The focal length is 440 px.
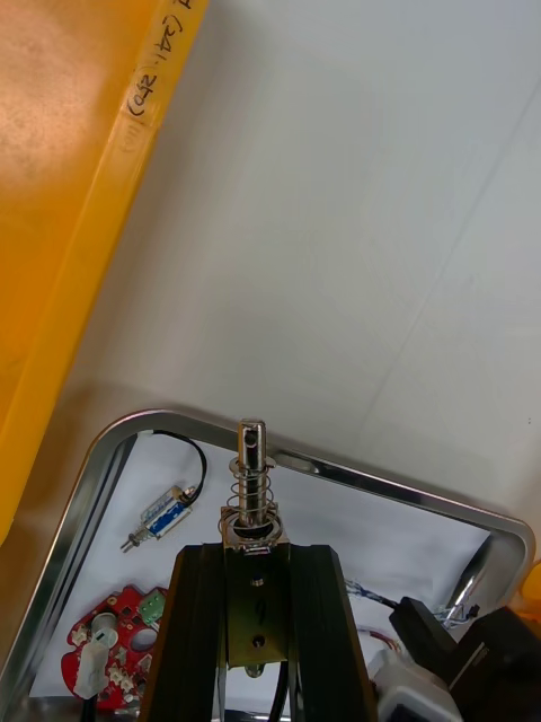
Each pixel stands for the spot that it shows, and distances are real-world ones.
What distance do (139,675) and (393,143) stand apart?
0.388 m

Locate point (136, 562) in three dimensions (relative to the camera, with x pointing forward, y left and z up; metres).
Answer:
(0.293, 0.082, -0.141)

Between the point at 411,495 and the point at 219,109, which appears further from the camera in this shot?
the point at 411,495

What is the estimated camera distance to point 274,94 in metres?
0.242

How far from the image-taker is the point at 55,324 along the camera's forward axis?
18.0 cm

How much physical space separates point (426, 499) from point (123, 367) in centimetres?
22.5

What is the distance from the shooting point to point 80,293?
0.180 m

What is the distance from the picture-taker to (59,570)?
251 millimetres

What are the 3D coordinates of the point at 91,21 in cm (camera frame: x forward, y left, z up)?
(21.1, 8.1, 15.8)

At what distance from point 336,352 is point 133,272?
136mm

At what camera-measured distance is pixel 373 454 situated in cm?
32.0

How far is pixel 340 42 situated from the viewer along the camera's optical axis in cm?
24.3

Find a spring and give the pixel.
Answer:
[254, 480]

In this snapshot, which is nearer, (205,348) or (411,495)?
(205,348)

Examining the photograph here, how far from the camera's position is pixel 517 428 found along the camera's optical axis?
35.0 cm

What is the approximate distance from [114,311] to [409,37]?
0.231 m

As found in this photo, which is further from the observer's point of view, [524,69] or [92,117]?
[524,69]

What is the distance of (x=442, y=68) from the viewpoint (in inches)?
10.24
